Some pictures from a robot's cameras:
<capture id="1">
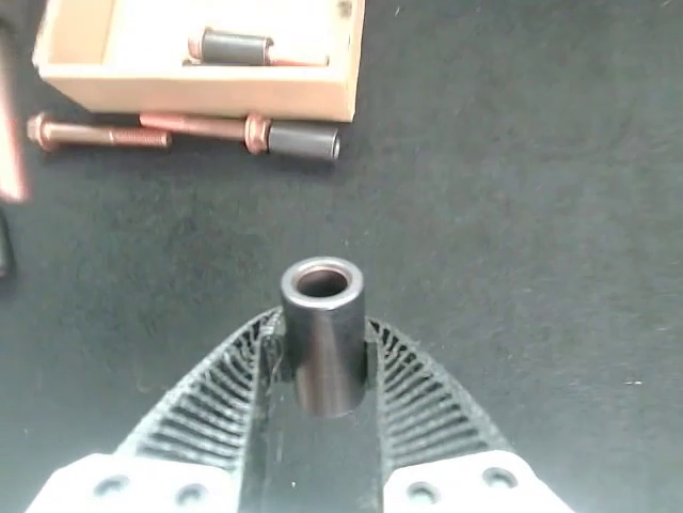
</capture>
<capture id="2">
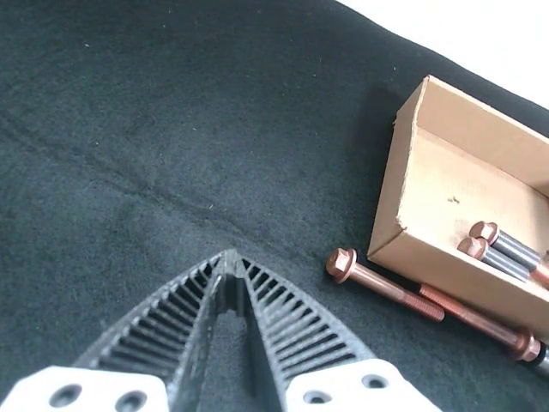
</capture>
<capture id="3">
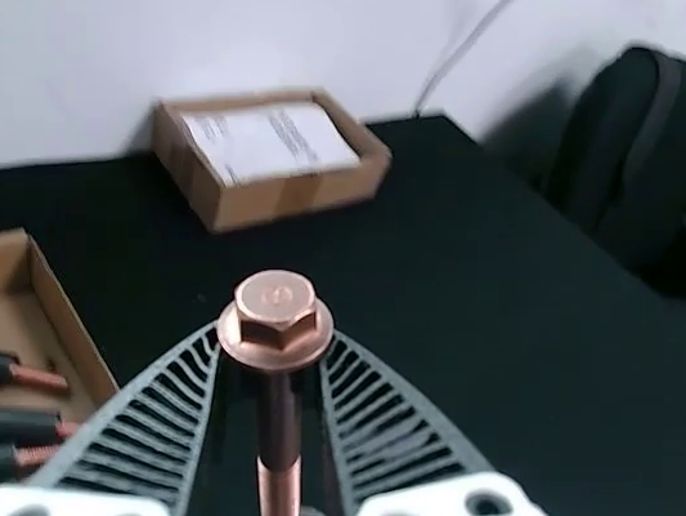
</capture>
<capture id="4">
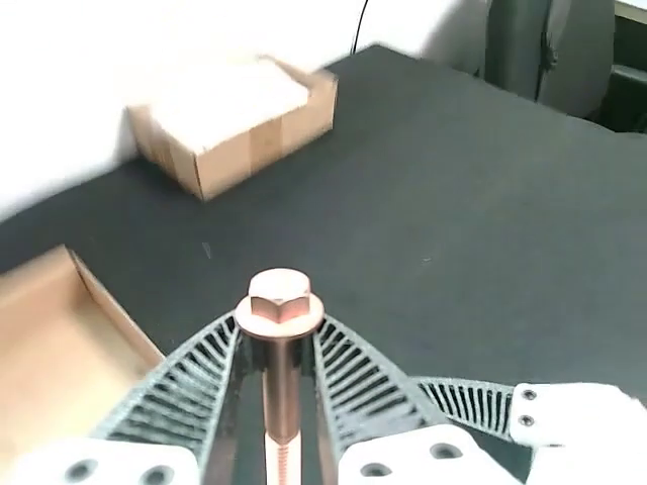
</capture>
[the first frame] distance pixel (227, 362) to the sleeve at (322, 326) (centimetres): 2.2
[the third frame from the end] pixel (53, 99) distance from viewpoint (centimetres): 22.2
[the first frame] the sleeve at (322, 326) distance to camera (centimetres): 10.9
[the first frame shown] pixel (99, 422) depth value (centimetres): 24.0
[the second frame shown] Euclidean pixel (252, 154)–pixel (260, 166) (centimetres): 0.9
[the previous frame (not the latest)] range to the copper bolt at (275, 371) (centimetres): 10.8
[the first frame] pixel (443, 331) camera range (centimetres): 23.2
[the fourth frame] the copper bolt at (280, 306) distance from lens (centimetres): 11.0
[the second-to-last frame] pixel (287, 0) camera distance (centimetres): 52.0
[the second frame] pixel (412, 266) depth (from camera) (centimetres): 20.9
